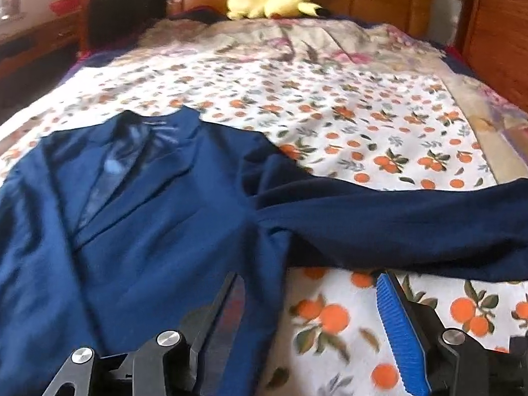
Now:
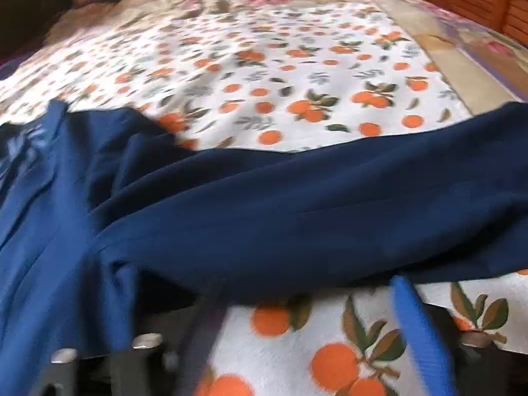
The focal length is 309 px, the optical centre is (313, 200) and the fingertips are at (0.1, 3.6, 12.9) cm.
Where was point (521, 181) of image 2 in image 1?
[518, 228]
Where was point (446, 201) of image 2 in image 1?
[469, 230]
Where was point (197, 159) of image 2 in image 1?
[320, 181]
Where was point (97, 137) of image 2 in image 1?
[236, 147]
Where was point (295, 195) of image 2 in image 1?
[384, 213]
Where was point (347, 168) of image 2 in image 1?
[414, 203]
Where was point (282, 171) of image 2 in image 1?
[375, 198]
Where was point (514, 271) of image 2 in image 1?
[505, 280]
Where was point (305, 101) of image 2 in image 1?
[386, 157]
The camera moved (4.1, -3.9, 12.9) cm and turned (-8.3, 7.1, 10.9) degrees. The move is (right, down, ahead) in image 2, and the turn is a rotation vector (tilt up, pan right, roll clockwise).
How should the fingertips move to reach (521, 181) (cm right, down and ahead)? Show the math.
Same point in image 1: (518, 228)
Lens distortion: too large to triangulate
Depth ≈ 17.8 cm
Right of the camera ≈ 14.5 cm
Down from the camera ≈ -1.4 cm
From the fingertips = (right, down, depth) - fingertips = (14.5, -1.4, 17.8) - (0.1, 3.6, 12.9) = (14.4, -5.0, 4.9) cm
Is that point where the fingertips would close? no
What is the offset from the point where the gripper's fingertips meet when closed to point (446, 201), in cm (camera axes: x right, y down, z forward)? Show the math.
Same point in image 1: (469, 230)
Lens distortion: large, but it has little effect on this depth
Corrected for the turn = (469, 230) rotated by (8.3, -7.1, -10.9) degrees = (423, 160)
Shift in y = 160 - 201 = -41 px
Pixels from centre = 160 - 200 = -40 px
Depth = (focal length × move down - pixels from centre × move ahead) / shift = (309 × (-3.9) - (-40) × 12.9) / (-41) = (-1205.1 - (-516)) / (-41) = -689.1 / (-41) = 16.8 cm
Right of the camera ≈ 7.8 cm
Down from the camera ≈ 0.0 cm
From the fingertips = (right, down, depth) - fingertips = (7.8, 0.0, 16.8) - (0.1, 3.6, 12.9) = (7.7, -3.6, 3.9) cm
Is that point where the fingertips would close? no
